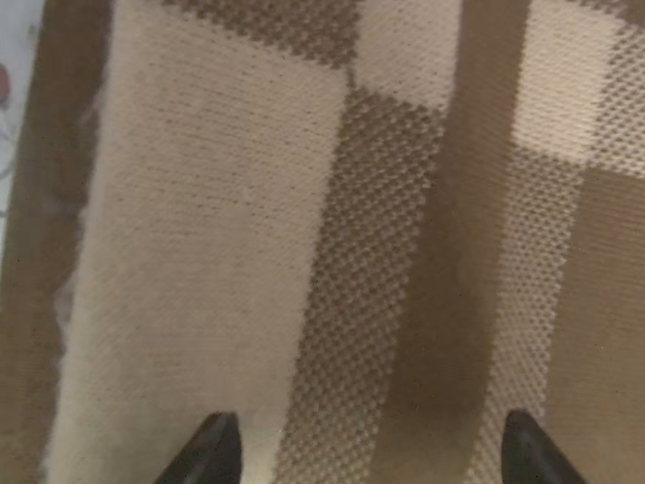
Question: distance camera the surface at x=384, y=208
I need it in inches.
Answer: Roughly 4.0 in from the viewpoint.

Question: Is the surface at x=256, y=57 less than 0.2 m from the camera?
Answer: Yes

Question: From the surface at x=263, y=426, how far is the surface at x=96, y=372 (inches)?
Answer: About 1.4 in, straight-line.

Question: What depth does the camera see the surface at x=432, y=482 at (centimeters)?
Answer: I'd say 11.5 cm.

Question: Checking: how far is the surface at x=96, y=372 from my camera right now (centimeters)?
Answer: The depth is 10.8 cm.

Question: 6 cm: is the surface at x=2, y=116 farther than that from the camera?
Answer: Yes

